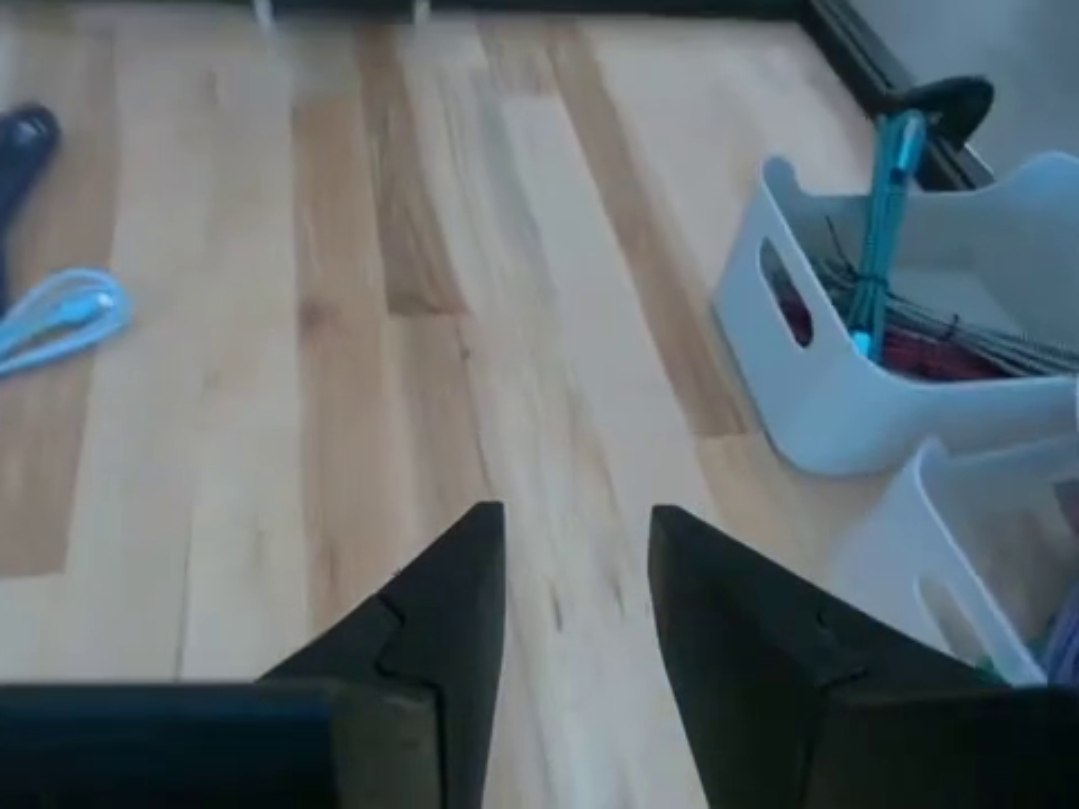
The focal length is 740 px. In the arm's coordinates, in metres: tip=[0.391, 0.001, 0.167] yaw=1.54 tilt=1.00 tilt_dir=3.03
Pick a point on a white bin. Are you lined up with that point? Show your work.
White bin: at (1035, 255)
Spot straight below the gripper: (475, 768)
Offset right in the picture ~ 0.286 m
Offset up in the picture ~ 0.249 m
Picture right, in the arm's axes = (cos(yaw), sin(yaw)) = (cos(1.54), sin(1.54)) = (0.031, 1.000)
Picture up, in the arm's axes = (-sin(yaw), cos(yaw)) = (-1.000, 0.031)
Move = offset right * picture right + offset up * picture up = 0.286 * (0.031, 1.000) + 0.249 * (-1.000, 0.031) = (-0.240, 0.294) m
New position = tip + move = (0.391, 0.001) + (-0.240, 0.294) = (0.151, 0.295) m
Distance to move = sqrt((-0.240)**2 + 0.294**2) = 0.380 m
Lined up (within 0.02 m)? 0.380 >= 0.02, so no
